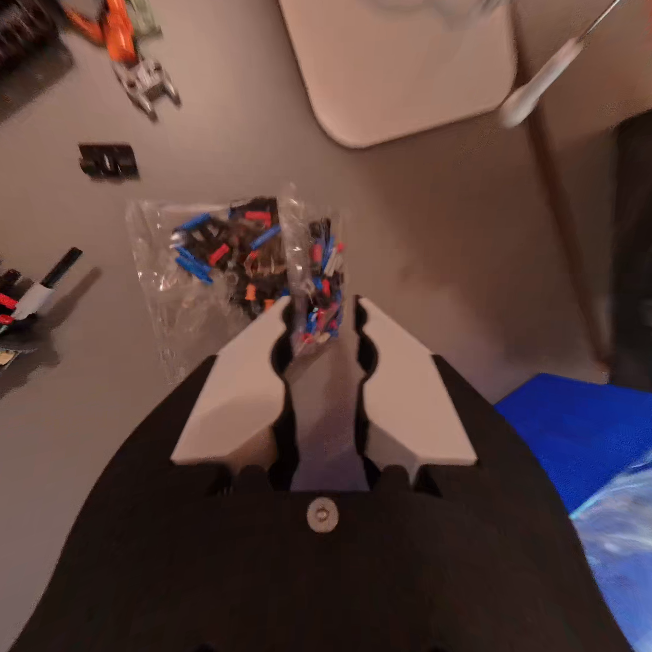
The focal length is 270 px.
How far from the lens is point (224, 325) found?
0.18 metres

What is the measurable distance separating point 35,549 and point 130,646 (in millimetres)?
226

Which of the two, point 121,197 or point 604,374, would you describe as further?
point 604,374

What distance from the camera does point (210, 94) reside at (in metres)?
0.16

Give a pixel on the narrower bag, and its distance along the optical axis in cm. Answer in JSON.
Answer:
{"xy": [323, 282], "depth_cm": 17.8}

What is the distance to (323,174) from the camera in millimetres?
185

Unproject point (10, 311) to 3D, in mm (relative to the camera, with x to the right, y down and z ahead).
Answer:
(-161, -7, 139)

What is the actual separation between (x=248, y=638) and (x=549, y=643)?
0.04m

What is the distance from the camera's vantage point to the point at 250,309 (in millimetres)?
183

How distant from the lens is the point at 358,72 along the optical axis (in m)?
0.18

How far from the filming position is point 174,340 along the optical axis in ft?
0.57

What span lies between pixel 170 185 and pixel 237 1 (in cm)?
11.0

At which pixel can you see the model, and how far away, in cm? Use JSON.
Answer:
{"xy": [21, 303], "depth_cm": 13.5}

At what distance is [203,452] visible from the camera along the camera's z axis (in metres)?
0.06

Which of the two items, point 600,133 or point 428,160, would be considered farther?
point 600,133

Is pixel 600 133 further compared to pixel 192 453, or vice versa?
pixel 600 133

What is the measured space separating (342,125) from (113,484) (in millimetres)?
213

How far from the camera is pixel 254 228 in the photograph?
6.81 inches

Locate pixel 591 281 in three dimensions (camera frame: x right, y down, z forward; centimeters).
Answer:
(27.0, -4.5, 27.8)
